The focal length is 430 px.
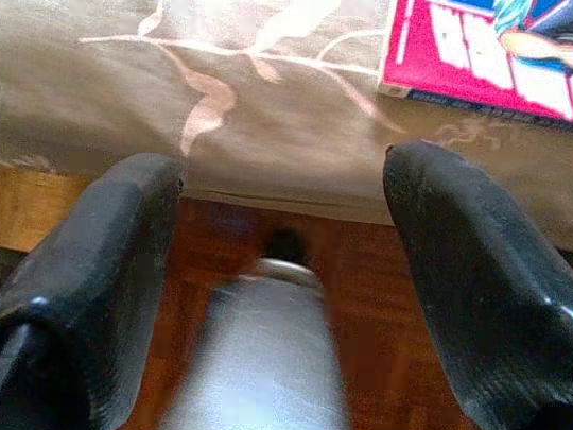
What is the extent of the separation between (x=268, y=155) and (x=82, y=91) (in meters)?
0.12

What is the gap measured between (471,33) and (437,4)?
2.5 cm

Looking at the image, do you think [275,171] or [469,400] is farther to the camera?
[275,171]

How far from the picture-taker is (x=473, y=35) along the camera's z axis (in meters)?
0.23

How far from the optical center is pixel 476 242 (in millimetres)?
65

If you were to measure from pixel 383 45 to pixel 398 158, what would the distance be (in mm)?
165

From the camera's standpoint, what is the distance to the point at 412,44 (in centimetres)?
22.6

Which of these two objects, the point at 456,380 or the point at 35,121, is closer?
the point at 456,380

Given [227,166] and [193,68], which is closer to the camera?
[193,68]

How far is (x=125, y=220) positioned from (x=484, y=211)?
5.6 centimetres

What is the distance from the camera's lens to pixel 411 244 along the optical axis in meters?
0.09

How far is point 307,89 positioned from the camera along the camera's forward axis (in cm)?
24.1

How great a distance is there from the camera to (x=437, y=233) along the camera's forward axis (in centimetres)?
7.7

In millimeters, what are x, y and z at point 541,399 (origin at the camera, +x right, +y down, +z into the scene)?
(35, 26, 60)

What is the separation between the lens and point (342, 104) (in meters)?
0.24

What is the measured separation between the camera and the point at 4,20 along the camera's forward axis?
0.22 m

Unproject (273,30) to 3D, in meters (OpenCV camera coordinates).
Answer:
(-0.008, -0.102, 0.229)
